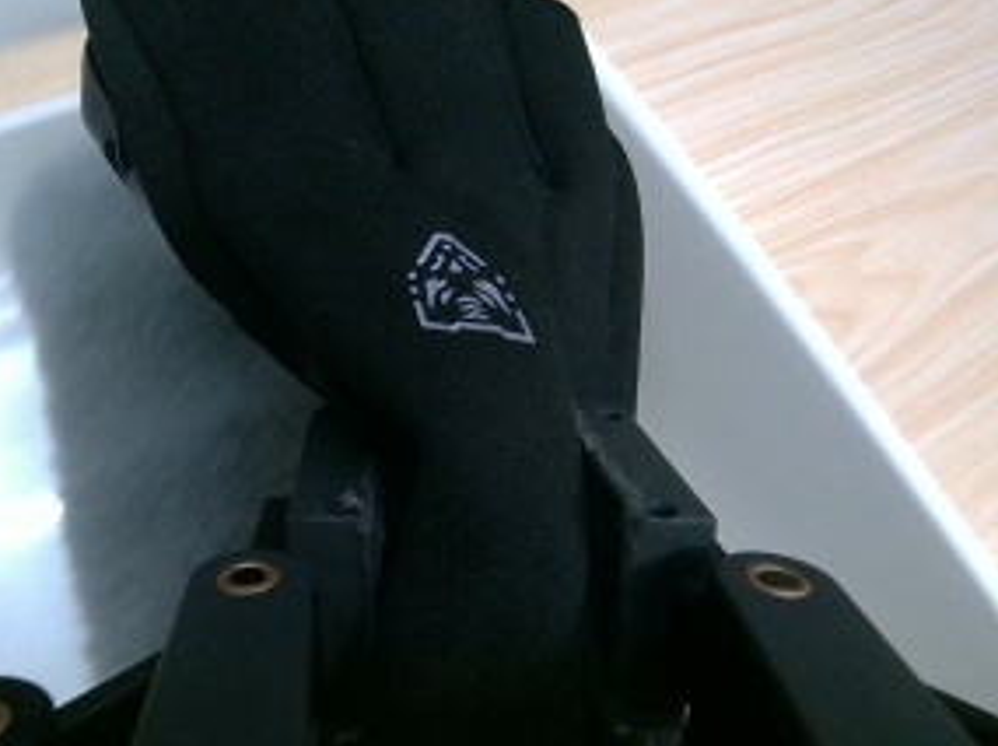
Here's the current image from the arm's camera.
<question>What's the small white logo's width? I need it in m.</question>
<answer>0.013</answer>
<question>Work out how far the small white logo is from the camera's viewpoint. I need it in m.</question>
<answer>0.092</answer>
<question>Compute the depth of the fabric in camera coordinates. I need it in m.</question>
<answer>0.081</answer>
